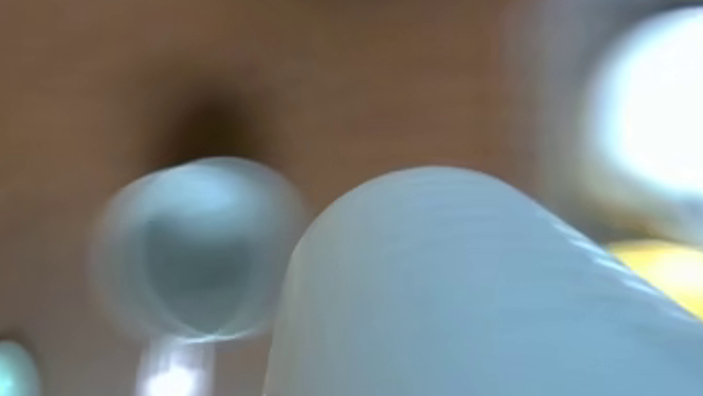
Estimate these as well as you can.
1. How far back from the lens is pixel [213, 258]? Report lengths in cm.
Around 30.4 centimetres.
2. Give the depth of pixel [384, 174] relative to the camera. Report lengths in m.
Around 0.398 metres.
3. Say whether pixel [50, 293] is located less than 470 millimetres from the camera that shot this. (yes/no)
Yes.
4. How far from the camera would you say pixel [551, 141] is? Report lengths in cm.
Around 41.9 centimetres.
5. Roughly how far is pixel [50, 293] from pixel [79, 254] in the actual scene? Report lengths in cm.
Around 2.8 centimetres.
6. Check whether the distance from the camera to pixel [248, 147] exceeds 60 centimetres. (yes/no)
No.
